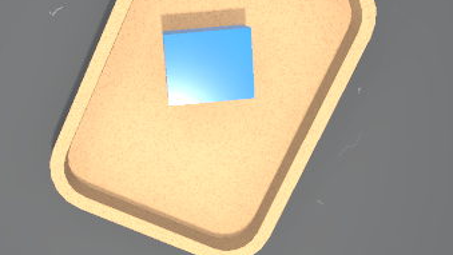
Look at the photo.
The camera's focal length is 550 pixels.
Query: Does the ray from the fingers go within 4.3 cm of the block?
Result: yes
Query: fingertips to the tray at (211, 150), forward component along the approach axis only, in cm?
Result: roughly 23.9 cm
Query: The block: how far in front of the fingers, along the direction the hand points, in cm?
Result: roughly 21.2 cm
